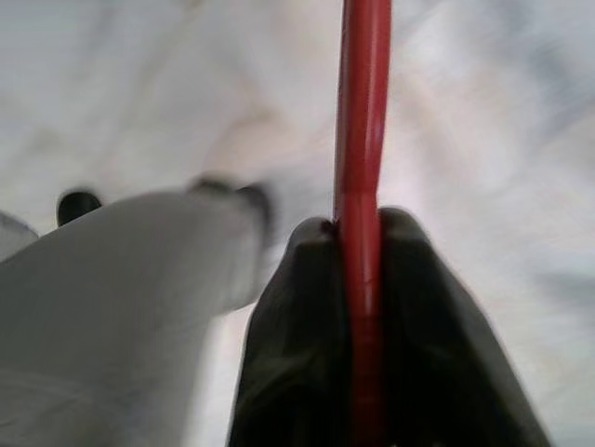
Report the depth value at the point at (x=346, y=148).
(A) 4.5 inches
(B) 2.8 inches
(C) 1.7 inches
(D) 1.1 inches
(B)
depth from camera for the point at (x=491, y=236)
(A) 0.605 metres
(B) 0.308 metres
(A)
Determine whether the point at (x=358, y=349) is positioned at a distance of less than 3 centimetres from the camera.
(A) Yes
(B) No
(B)
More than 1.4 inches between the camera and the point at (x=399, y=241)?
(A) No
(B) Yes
(B)
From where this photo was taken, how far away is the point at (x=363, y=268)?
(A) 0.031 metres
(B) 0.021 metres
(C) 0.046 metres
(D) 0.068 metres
(D)
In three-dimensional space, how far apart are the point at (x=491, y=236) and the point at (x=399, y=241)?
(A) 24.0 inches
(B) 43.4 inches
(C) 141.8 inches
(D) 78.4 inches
(A)
